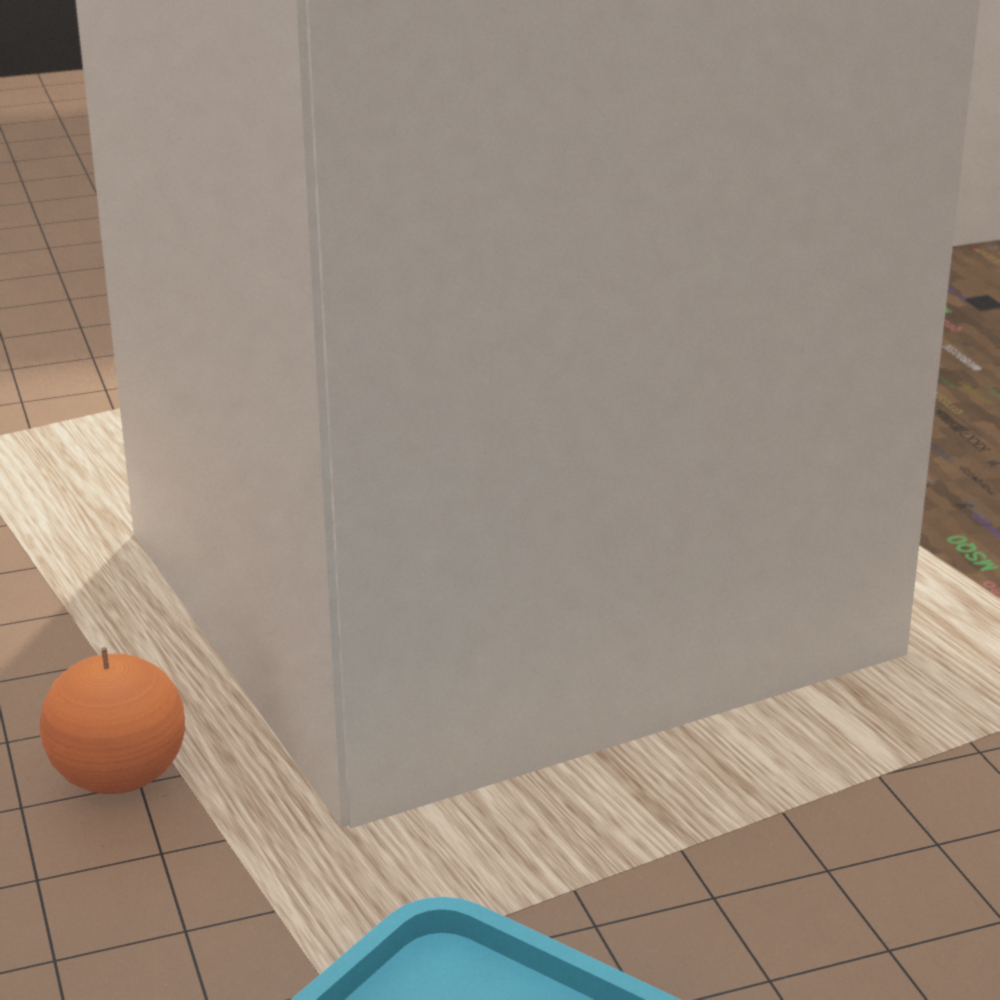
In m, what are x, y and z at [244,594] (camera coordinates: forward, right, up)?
(0.919, -0.119, -0.044)

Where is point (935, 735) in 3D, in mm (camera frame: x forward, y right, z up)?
(922, 204, -110)

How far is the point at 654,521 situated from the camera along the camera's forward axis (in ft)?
2.85

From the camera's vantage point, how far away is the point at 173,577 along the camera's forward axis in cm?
103.3

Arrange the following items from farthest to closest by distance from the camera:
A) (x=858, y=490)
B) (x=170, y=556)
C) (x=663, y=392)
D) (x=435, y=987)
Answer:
1. (x=170, y=556)
2. (x=858, y=490)
3. (x=663, y=392)
4. (x=435, y=987)

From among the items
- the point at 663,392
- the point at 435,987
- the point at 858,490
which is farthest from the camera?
the point at 858,490

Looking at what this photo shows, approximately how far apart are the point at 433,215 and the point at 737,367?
17.1 cm

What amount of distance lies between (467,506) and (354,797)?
5.57 inches

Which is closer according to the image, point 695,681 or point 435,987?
point 435,987

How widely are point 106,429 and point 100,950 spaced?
0.48 m

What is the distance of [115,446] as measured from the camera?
1188 mm

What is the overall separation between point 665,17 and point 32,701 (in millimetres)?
448

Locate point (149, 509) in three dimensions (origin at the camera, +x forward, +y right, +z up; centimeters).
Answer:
(104.7, -18.6, -0.5)

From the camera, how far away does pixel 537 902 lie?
0.82 metres

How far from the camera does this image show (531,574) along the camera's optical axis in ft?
2.78

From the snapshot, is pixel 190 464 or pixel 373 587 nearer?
pixel 373 587

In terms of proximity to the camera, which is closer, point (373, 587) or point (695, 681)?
point (373, 587)

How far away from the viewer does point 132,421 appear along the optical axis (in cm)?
103.8

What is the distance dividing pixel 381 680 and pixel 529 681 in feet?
0.24

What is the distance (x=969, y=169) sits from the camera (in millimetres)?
3240

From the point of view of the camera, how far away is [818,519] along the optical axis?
2.996ft

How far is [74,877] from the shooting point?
83.5 cm

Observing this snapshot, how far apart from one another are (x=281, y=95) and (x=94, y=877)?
34.0 centimetres
